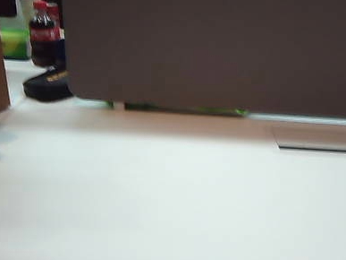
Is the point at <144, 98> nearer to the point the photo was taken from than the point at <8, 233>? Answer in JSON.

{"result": false}

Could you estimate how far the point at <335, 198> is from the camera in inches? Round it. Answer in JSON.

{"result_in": 23}

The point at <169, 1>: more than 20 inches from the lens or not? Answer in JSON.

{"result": true}

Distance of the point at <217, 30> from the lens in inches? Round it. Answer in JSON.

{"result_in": 30}

